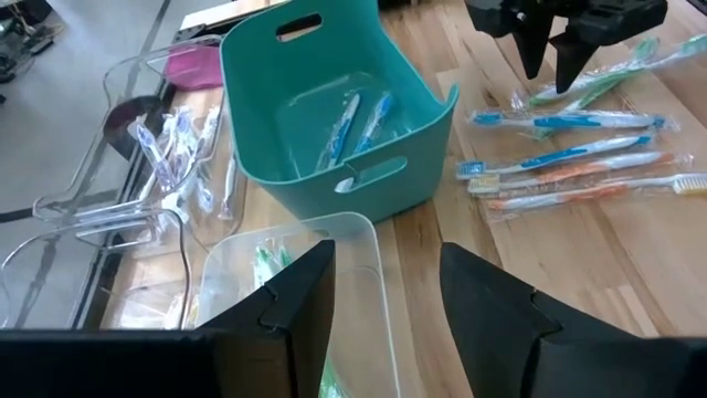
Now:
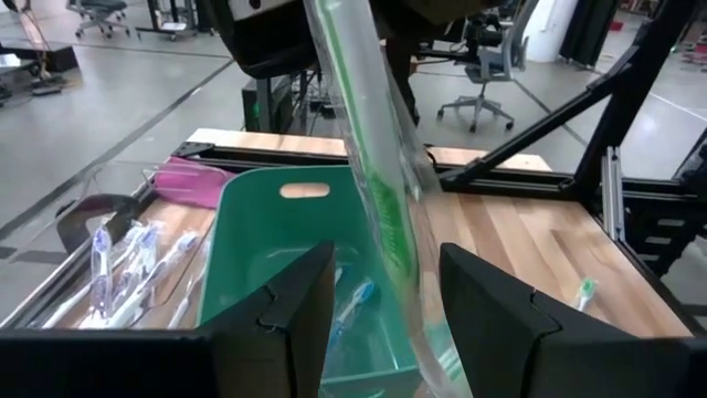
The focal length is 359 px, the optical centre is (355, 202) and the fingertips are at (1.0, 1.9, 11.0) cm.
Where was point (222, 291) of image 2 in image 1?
[258, 147]
